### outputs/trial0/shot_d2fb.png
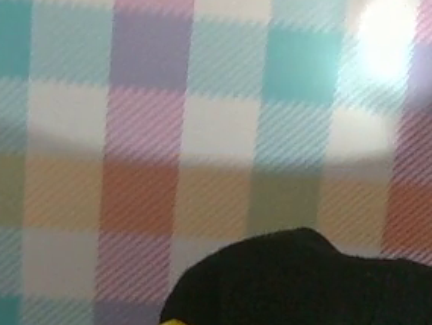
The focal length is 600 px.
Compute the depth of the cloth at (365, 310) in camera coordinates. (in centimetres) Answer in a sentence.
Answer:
The cloth at (365, 310) is at a depth of 7.3 cm.
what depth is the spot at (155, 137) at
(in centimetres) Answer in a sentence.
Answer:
The distance between the lens and the spot at (155, 137) is 69.0 cm.
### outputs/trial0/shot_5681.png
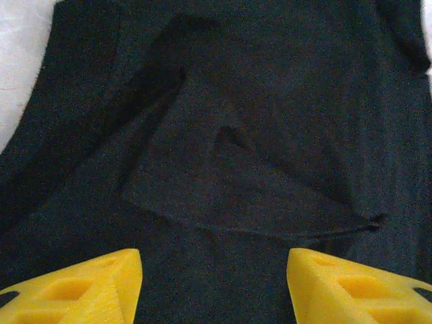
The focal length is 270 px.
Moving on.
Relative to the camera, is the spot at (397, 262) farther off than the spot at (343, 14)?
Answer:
Yes.
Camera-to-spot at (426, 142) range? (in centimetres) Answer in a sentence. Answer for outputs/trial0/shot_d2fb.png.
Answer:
The picture puts the spot at (426, 142) at a depth of 72.2 cm.
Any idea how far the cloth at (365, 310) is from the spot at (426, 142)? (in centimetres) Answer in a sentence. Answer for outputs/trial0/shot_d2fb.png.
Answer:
The estimated distance from the spot at (426, 142) to the cloth at (365, 310) is 69.3 cm.
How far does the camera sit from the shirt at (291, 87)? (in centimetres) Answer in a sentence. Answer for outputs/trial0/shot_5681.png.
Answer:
The distance from the camera to the shirt at (291, 87) is 17.5 cm.
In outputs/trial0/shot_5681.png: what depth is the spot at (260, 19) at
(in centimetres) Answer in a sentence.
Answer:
The distance from the camera to the spot at (260, 19) is 15.7 cm.
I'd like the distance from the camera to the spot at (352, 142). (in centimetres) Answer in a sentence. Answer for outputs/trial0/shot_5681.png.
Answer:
The distance from the camera to the spot at (352, 142) is 22.2 cm.
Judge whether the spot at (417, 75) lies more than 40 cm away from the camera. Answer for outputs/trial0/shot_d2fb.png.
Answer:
Yes.
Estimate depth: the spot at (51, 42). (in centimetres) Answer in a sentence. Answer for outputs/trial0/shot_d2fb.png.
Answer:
The spot at (51, 42) lies at roughly 65.1 cm from the camera.
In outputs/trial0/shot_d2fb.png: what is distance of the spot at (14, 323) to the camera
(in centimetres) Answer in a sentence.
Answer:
Seen from the camera, the spot at (14, 323) lies at a depth of 73.7 cm.
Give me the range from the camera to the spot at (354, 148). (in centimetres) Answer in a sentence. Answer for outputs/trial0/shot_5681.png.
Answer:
The spot at (354, 148) sits 22.4 cm from the camera.
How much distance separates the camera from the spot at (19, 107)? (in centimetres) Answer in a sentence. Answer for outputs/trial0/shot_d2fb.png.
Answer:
The spot at (19, 107) lies at roughly 66.7 cm from the camera.
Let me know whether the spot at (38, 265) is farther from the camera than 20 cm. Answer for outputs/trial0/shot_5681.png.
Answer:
No.
